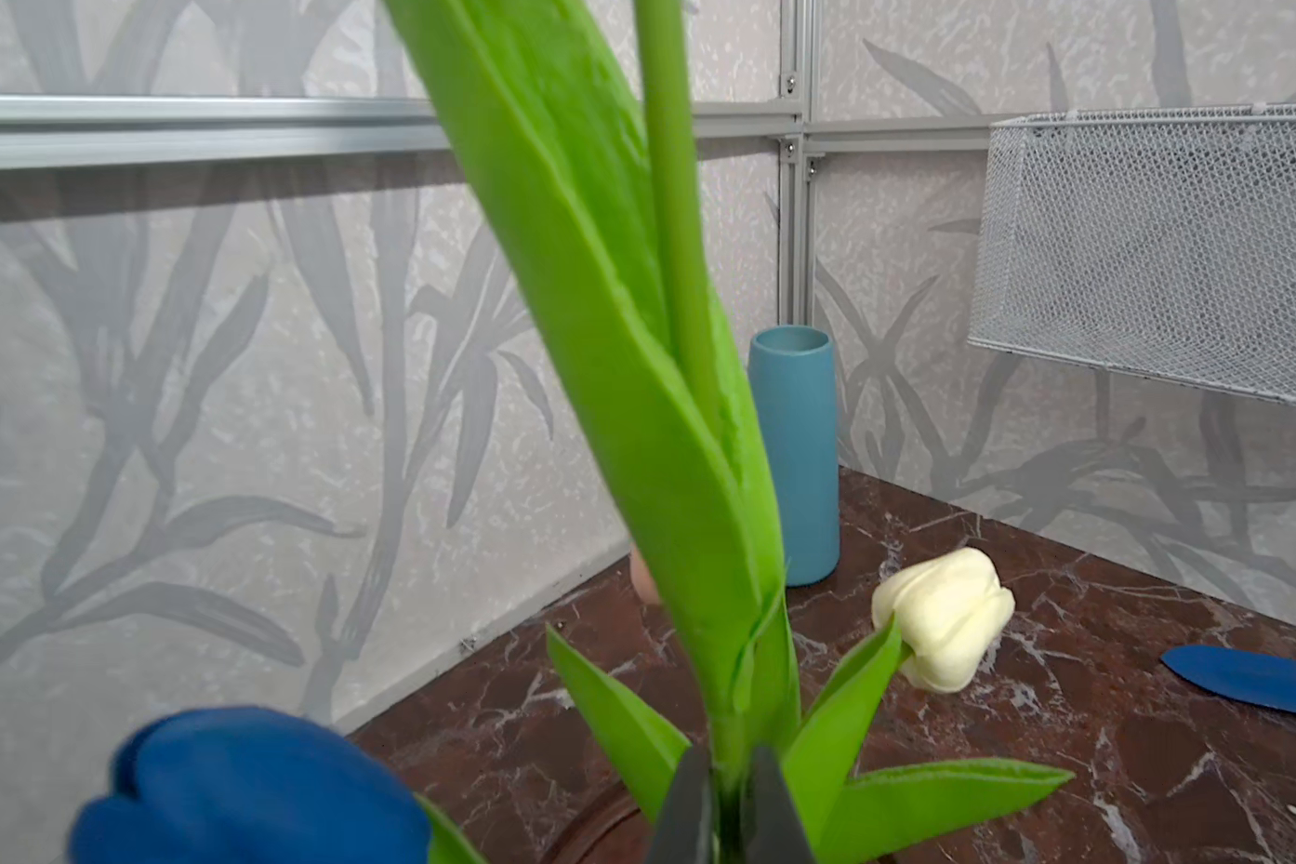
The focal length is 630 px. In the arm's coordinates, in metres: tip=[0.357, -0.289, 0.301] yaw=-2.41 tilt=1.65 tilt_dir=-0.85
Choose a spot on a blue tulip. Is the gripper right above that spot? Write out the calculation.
Blue tulip: pixel (250, 847)
Going straight down, the gripper lands at: (722, 786)
Gap right in the image ~ -0.057 m
Gap up in the image ~ -0.016 m
Image right, in the arm's axes = (cos(yaw), sin(yaw)) = (cos(-2.41), sin(-2.41)) = (-0.744, -0.668)
Image up, in the arm's axes = (-sin(yaw), cos(yaw)) = (0.668, -0.744)
Move = gap right * image right + gap up * image up = -0.057 * (-0.744, -0.668) + (-0.016) * (0.668, -0.744) = (0.032, 0.050) m
Target = tip + move = (0.357, -0.289) + (0.032, 0.050) = (0.389, -0.239) m
Distance to move = sqrt(0.032**2 + 0.050**2) = 0.059 m
Lined up (within 0.02 m)? 0.059 >= 0.02, so no
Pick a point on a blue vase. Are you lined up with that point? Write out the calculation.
Blue vase: pixel (808, 436)
Going straight down, the gripper lands at: (722, 786)
Gap right in the image ~ 0.072 m
Gap up in the image ~ 0.420 m
Image right, in the arm's axes = (cos(yaw), sin(yaw)) = (cos(-2.41), sin(-2.41)) = (-0.744, -0.668)
Image up, in the arm's axes = (-sin(yaw), cos(yaw)) = (0.668, -0.744)
Move = gap right * image right + gap up * image up = 0.072 * (-0.744, -0.668) + 0.420 * (0.668, -0.744) = (0.227, -0.361) m
Target = tip + move = (0.357, -0.289) + (0.227, -0.361) = (0.584, -0.650) m
Distance to move = sqrt(0.227**2 + (-0.361)**2) = 0.426 m
Lined up (within 0.02 m)? 0.426 >= 0.02, so no
